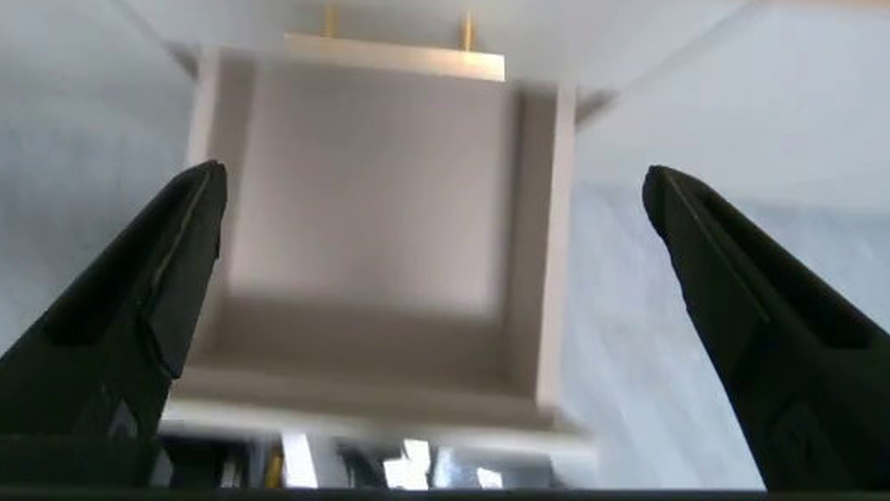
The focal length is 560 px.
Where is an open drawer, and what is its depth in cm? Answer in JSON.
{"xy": [374, 213], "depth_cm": 65.9}
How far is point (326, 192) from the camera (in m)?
0.66
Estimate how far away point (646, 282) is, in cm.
100.7
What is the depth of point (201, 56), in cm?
47.3
